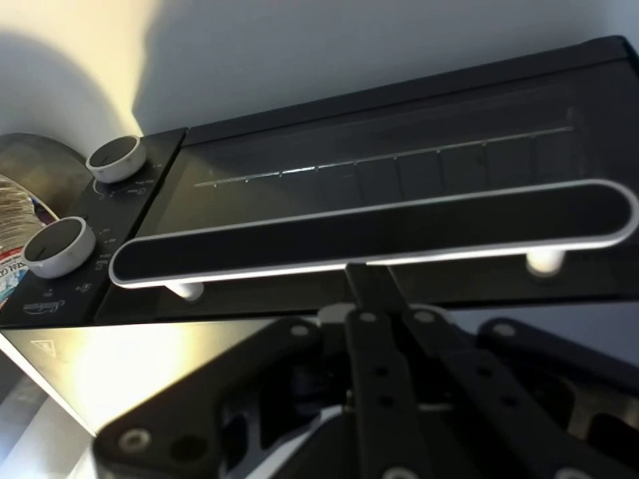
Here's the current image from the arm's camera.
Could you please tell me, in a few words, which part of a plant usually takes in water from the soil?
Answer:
The roots
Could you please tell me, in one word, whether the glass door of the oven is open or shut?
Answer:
Shut
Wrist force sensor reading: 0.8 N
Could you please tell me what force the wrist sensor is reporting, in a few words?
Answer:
0.8 N
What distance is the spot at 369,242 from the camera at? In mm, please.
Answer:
185 millimeters.
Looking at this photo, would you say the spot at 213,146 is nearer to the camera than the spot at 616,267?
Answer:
Nope.
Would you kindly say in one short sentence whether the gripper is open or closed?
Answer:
The gripper is closed.
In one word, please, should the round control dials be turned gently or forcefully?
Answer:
Gently
